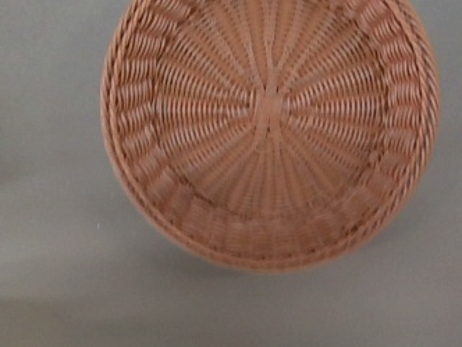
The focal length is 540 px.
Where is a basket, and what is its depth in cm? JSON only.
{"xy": [270, 89], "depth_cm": 50.3}
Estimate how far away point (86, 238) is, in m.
0.555
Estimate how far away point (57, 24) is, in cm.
49.7
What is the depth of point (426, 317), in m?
0.581
